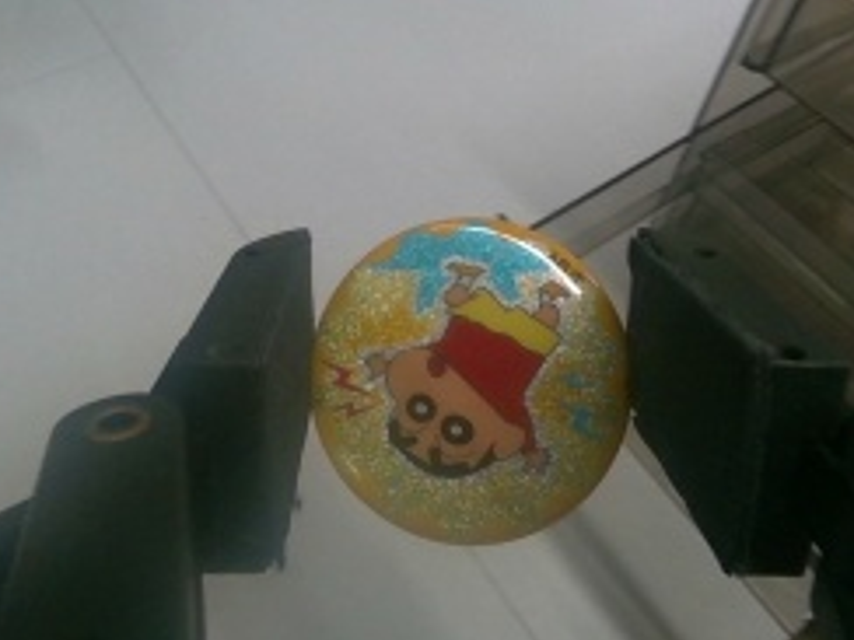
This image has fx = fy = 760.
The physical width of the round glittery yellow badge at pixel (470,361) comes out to 0.036 m.
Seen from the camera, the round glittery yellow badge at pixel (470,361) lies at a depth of 0.086 m.
